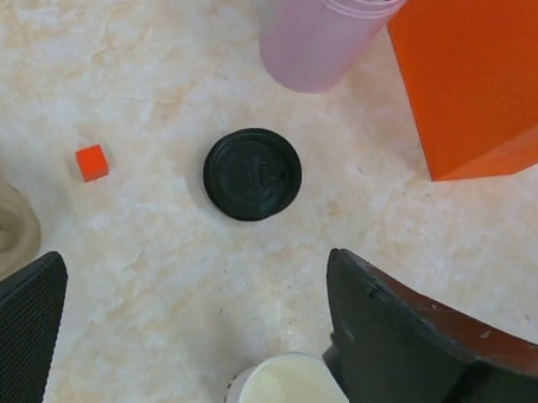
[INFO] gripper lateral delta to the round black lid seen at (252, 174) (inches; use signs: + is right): +2.2
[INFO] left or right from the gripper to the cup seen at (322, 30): right
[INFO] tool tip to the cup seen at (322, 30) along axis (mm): 354
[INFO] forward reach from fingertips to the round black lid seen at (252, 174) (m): 0.269
